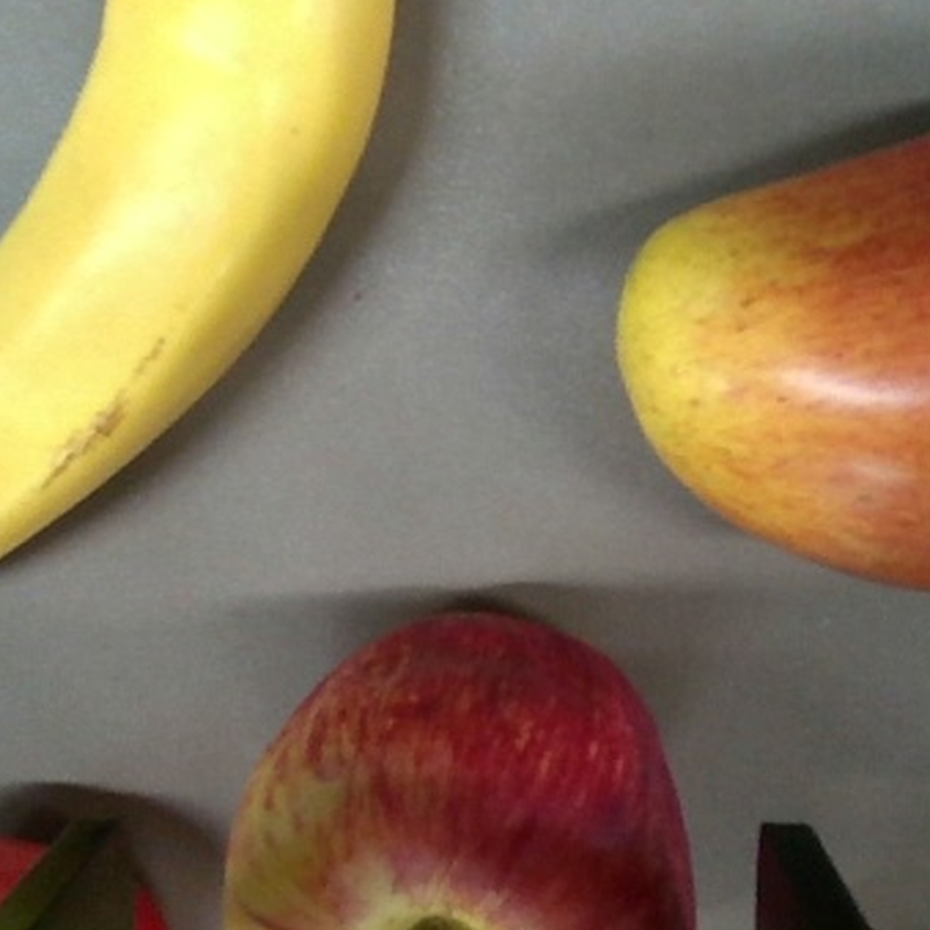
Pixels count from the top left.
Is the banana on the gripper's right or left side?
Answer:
Left.
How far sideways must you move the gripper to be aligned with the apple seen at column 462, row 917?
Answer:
Right 0.4 cm.
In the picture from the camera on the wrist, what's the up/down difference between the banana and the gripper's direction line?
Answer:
Up 10.4 cm.
